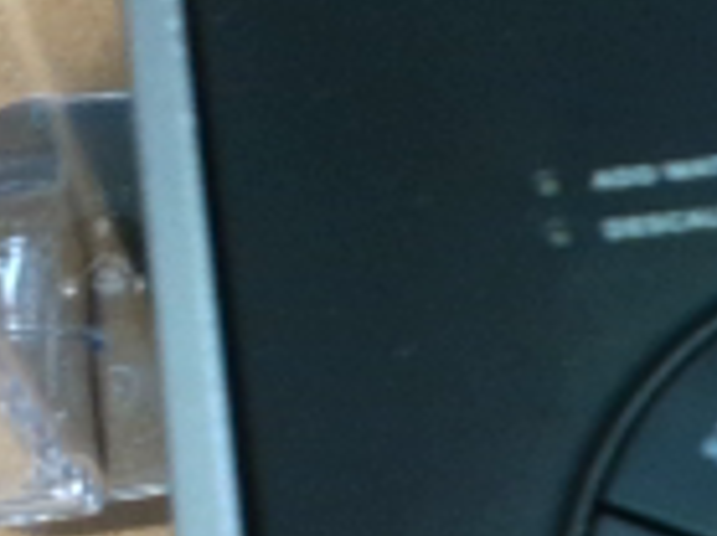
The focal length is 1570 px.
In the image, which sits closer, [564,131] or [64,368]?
[564,131]

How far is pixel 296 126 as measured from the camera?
137mm

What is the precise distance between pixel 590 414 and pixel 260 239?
3.1 cm

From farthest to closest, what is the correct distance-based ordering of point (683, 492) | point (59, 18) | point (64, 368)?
point (64, 368) > point (59, 18) > point (683, 492)

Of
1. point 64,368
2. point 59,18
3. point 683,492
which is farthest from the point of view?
point 64,368

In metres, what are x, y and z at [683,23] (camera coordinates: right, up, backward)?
(0.029, 0.022, -0.141)

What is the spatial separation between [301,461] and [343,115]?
0.031 metres

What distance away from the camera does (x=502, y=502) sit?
12.1 centimetres

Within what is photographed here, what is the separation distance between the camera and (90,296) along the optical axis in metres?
0.297

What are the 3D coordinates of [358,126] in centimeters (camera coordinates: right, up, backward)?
(0.0, 1.2, -13.7)

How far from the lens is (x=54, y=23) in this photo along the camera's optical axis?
0.757ft

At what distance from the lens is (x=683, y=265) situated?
13.0 cm

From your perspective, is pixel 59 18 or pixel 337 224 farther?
pixel 59 18

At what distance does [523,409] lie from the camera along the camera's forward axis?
125mm

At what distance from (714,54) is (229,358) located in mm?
51

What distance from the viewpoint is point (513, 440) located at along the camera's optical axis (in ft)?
0.405

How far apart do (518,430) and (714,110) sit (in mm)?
35

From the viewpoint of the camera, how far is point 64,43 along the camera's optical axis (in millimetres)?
236

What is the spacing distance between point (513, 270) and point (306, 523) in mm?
27

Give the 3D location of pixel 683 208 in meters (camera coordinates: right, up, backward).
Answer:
(0.028, 0.005, -0.132)

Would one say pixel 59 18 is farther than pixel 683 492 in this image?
Yes

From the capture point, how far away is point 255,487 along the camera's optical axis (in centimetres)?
12.3
